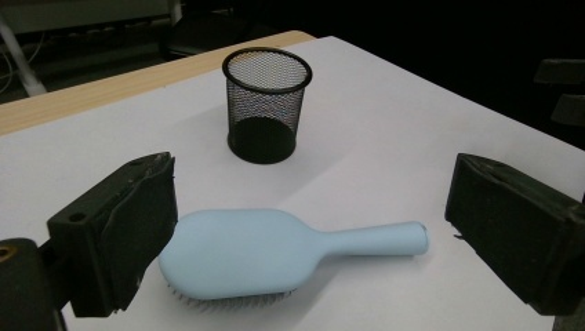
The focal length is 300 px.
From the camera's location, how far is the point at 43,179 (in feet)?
0.937

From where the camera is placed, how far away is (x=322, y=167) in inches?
13.89

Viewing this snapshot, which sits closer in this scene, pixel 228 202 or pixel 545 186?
pixel 545 186

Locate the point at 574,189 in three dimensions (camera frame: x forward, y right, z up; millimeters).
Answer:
(389, 369, -31)

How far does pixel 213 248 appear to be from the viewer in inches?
8.43

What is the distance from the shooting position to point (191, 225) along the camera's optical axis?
224 mm

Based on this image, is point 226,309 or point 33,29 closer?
point 226,309

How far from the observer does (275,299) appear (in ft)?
0.774

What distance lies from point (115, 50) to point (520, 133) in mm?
2027

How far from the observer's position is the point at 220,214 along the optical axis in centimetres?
23.8

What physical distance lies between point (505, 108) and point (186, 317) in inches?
35.72

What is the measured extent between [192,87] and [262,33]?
817 mm

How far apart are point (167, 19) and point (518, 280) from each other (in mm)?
2550

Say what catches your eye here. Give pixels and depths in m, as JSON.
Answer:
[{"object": "hairbrush", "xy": [276, 244], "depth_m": 0.228}]

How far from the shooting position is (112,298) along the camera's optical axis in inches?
2.67

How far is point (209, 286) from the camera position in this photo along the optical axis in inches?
7.81

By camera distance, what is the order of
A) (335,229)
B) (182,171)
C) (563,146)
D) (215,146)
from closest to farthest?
(335,229), (182,171), (215,146), (563,146)

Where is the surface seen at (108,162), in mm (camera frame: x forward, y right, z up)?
(313, -194, 4)
